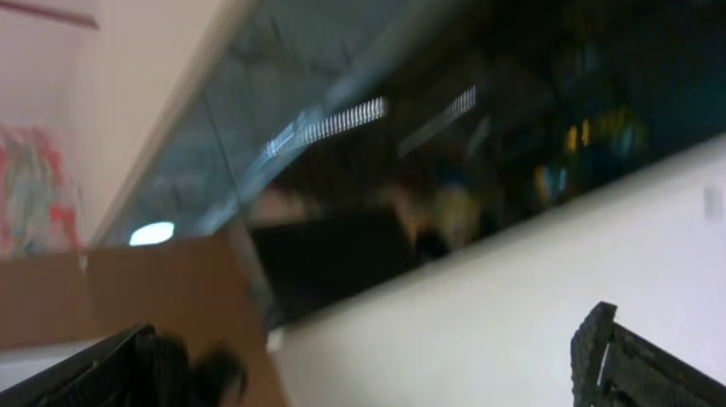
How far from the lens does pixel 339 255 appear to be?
1343 millimetres

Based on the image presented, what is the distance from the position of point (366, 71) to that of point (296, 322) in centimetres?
107.5

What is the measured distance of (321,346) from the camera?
3.283 feet

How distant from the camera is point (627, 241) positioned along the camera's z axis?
559mm

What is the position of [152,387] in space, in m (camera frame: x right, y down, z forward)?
(-0.047, 0.041, 0.084)

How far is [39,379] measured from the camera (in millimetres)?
61

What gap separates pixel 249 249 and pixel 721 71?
1.410m

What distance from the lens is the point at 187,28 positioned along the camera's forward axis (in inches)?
39.97

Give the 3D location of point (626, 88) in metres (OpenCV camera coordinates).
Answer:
(0.842, -0.369, 1.263)

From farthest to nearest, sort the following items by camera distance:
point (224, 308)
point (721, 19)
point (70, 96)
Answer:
point (70, 96)
point (721, 19)
point (224, 308)

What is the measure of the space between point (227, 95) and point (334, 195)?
0.773 m

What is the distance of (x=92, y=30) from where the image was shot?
1.423 m

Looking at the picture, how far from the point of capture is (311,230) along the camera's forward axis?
1.339m

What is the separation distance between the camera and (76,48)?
5.053ft

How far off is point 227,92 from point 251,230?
606 mm

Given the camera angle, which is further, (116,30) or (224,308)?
(116,30)

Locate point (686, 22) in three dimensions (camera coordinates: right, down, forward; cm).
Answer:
(92.5, -51.9, 113.5)

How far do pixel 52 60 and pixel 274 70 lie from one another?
928 mm

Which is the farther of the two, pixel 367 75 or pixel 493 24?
pixel 367 75

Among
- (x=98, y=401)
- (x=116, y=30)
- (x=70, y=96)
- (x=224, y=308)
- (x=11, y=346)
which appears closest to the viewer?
(x=98, y=401)

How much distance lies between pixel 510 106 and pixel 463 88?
208 millimetres

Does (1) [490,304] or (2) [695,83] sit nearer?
(1) [490,304]

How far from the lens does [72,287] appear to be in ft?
2.580
